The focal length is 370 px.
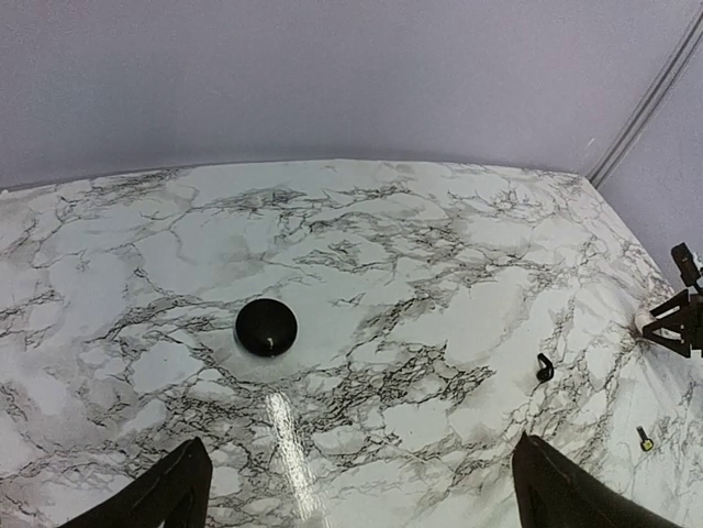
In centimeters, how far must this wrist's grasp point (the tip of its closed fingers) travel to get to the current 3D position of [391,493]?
18.5

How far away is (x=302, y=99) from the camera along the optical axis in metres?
0.404

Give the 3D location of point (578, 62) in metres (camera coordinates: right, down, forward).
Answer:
(0.364, -0.345, 0.471)

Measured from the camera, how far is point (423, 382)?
0.307 m

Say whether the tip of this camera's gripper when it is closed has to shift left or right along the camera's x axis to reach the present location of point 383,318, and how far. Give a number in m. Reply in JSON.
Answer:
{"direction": "right", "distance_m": 0.023}

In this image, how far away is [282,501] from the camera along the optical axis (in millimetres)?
218

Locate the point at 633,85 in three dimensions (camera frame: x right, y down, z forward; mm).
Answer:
(557, -377, 543)

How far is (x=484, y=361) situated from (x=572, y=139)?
548mm

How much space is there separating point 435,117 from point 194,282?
0.388 m

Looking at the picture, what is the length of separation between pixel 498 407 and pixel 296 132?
1.266ft

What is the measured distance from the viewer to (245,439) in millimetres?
239

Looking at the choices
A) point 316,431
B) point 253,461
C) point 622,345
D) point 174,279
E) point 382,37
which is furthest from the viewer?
point 622,345

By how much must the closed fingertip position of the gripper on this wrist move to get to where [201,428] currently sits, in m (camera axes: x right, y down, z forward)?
(-0.113, 0.059, 0.141)

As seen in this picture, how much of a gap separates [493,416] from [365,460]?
0.415 ft

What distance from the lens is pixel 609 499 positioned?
0.055 meters

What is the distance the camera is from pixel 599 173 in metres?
0.735

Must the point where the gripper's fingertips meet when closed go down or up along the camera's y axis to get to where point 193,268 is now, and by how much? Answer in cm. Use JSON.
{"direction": "up", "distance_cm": 5.5}

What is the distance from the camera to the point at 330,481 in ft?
0.773

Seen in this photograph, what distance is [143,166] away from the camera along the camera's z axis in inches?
15.19

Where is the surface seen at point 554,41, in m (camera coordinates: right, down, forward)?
(0.293, -0.343, 0.428)

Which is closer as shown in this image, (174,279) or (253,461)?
(253,461)

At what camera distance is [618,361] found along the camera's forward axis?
1.275 ft

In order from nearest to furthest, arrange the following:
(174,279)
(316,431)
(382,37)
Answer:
1. (316,431)
2. (174,279)
3. (382,37)

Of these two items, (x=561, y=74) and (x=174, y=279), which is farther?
(x=561, y=74)

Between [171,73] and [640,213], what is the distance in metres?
0.906

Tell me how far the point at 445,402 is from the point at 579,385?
0.579 ft
